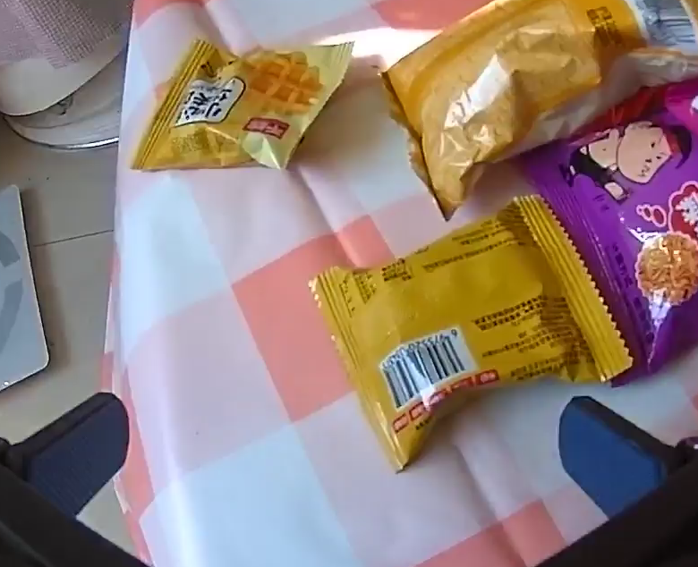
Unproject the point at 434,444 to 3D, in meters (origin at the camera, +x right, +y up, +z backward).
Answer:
(0.025, -0.048, -0.193)

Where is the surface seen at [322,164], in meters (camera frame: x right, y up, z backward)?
(-0.010, 0.045, -0.250)

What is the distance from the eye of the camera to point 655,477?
0.313 feet

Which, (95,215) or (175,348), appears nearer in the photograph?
(175,348)

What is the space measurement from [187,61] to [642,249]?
0.20 metres

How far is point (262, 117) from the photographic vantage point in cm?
24.1

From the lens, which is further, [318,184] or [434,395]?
[318,184]

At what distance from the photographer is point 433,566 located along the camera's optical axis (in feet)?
0.58

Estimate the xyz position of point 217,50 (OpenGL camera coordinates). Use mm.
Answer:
(-59, 103, -279)

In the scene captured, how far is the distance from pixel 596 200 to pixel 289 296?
0.11m

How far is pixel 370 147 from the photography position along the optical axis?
0.822 feet

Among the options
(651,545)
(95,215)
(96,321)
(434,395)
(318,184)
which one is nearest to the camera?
(651,545)

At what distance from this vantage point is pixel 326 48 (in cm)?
26.0

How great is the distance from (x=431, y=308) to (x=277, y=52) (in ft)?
0.45

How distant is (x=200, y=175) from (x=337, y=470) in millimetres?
128

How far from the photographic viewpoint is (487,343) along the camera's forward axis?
0.602 feet

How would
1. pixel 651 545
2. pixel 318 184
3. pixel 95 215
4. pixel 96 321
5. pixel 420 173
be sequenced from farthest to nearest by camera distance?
pixel 95 215
pixel 96 321
pixel 318 184
pixel 420 173
pixel 651 545

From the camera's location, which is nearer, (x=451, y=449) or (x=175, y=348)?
(x=451, y=449)

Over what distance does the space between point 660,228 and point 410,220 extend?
86mm

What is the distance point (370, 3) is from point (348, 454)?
21.2cm

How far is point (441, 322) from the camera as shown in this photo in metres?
0.19

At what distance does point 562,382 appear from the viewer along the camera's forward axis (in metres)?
0.19

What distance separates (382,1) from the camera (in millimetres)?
298
